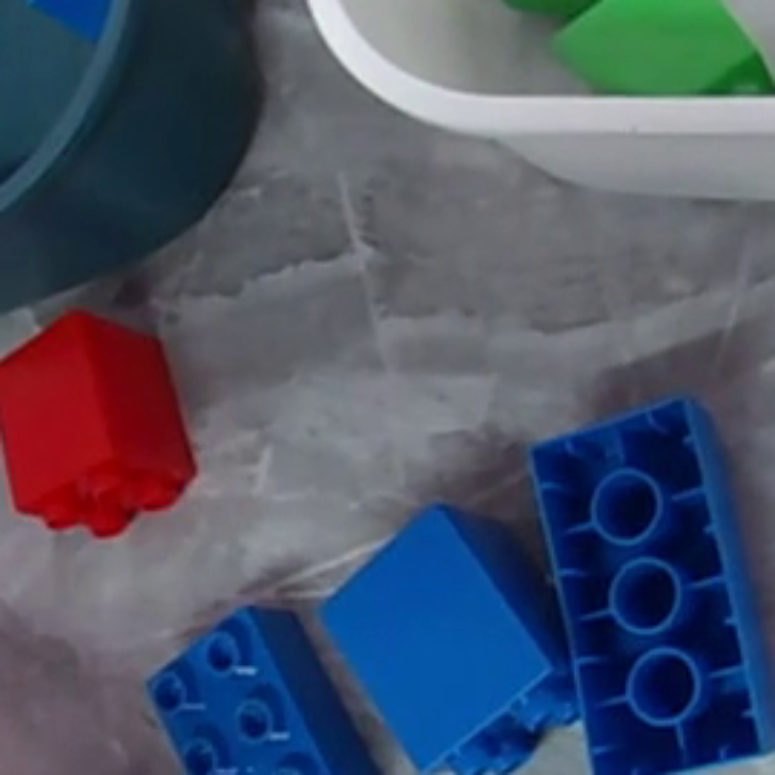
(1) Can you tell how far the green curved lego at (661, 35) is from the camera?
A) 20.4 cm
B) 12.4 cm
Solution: A
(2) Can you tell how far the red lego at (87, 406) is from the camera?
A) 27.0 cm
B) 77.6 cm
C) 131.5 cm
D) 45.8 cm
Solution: A
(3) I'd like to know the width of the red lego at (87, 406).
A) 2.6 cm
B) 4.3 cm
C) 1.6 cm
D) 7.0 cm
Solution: B
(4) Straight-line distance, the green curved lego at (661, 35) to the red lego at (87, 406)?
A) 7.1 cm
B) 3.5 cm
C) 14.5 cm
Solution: C
